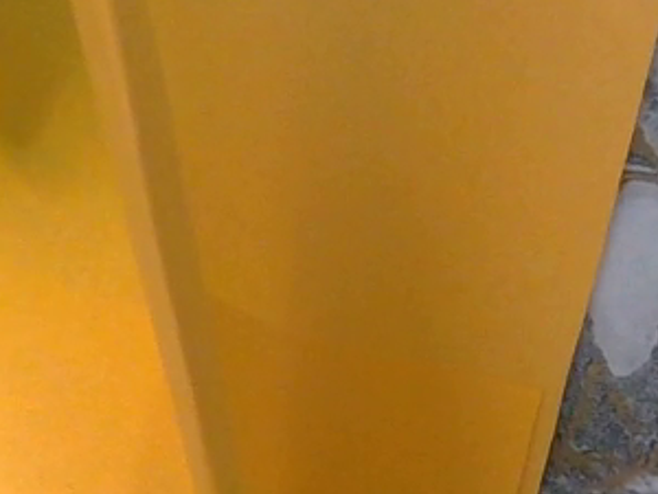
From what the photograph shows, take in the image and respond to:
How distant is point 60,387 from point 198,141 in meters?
0.035

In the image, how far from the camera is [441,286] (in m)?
0.094

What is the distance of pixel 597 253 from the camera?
97mm

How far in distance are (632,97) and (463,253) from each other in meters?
0.027

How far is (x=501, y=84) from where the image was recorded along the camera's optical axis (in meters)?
0.098

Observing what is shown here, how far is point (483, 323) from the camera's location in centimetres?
9.3

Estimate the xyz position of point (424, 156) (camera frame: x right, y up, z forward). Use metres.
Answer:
(0.010, 0.010, 0.097)

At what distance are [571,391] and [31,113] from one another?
75 mm

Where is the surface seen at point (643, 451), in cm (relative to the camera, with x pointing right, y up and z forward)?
(3.4, -2.2, 9.3)

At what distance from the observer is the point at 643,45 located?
0.335 ft

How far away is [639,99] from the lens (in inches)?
3.98

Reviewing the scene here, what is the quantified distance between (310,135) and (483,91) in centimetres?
2.0

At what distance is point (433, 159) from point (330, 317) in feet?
0.068

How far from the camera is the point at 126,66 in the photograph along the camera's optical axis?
10.8 centimetres

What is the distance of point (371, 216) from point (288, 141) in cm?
1.3

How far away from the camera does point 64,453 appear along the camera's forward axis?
0.101 meters

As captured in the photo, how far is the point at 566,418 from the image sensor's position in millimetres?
95

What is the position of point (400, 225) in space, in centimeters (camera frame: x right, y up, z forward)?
(0.8, 0.2, 9.6)
